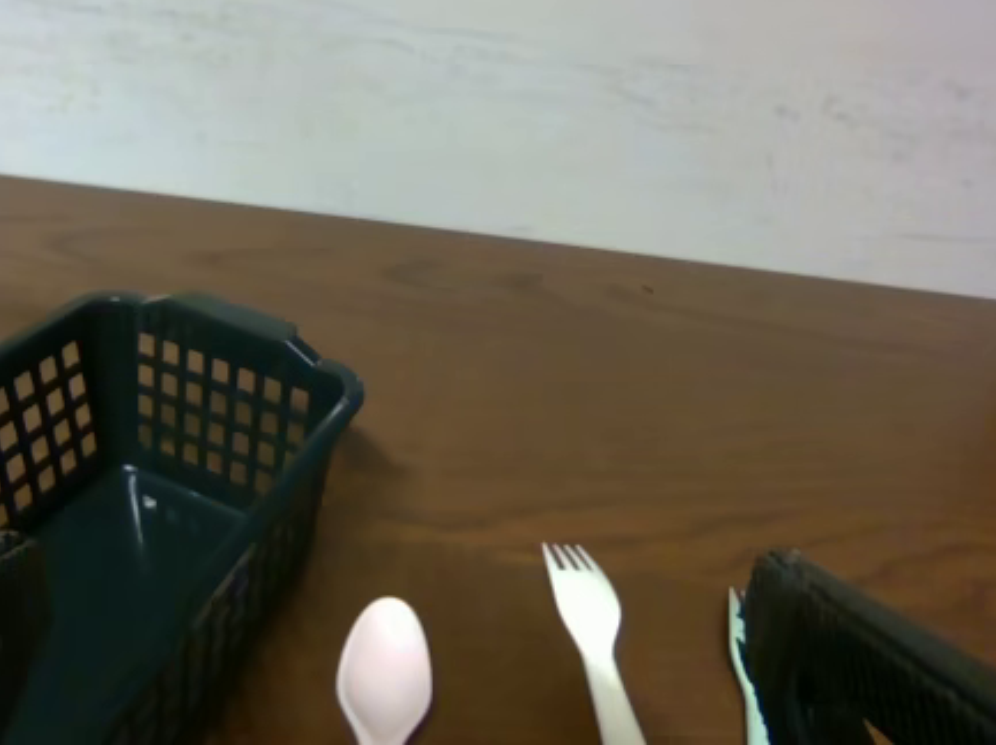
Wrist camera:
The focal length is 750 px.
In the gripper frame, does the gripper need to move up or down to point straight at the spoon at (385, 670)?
Down.

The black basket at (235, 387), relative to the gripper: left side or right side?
Left.

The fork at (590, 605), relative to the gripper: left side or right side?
Right.

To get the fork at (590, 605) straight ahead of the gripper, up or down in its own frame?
Down.

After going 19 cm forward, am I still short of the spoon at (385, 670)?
No.

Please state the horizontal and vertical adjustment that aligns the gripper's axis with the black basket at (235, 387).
Left by 6.3 cm and down by 7.6 cm.

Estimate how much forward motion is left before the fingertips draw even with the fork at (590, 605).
Around 15.6 cm.

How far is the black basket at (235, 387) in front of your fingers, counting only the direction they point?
Around 19.3 cm.

